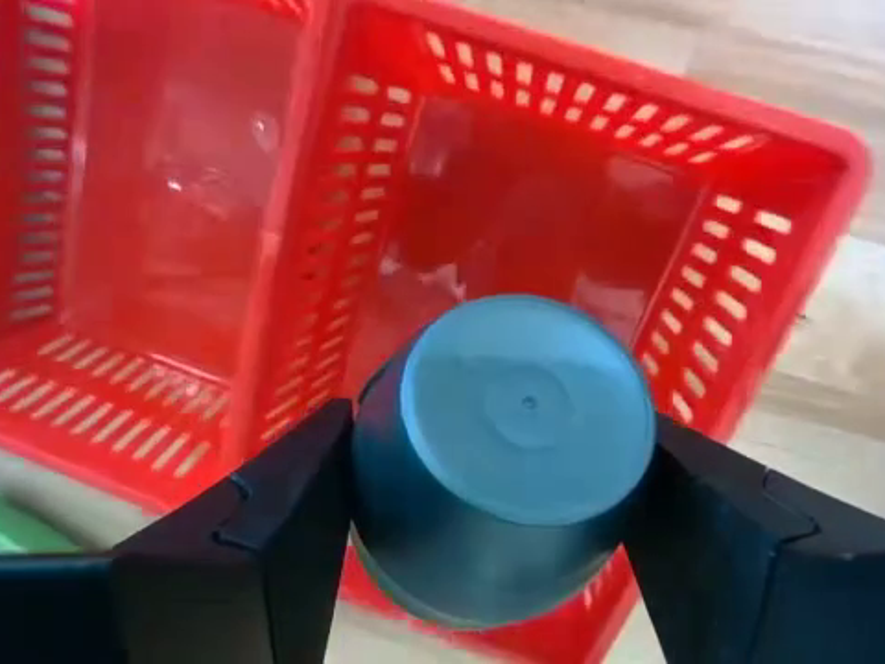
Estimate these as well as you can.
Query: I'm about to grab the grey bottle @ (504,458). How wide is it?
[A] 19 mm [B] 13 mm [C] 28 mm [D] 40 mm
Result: D
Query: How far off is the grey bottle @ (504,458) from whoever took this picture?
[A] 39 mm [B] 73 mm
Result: B
